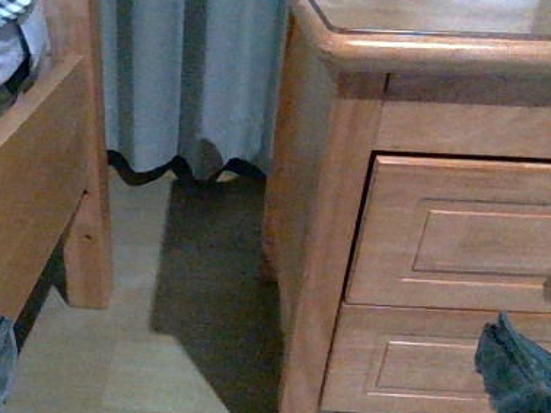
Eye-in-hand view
Prompt: Along the viewing direction, how far away is the drawer at <459, 234> in m? Round it. Leave out the unit.
Response: 0.46

Prompt: In the left-right direction, how far is the drawer at <459, 234> from the fingers in m? Round it. Leave out the unit. Use signs: + is right.
Response: 0.20

